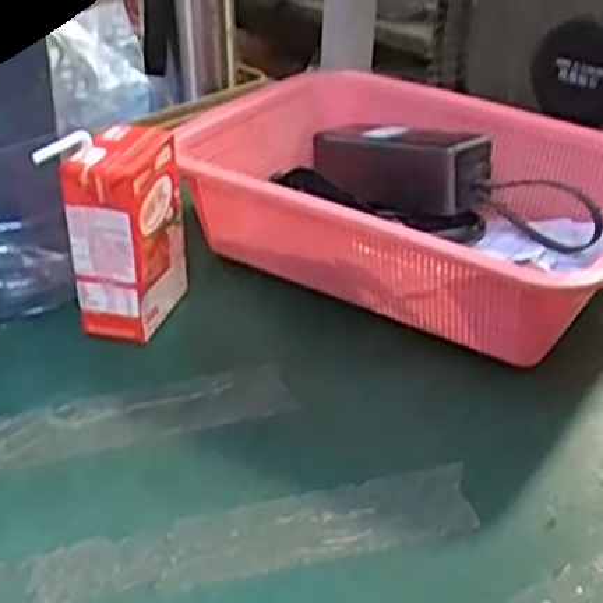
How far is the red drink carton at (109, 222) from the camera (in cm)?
53.6
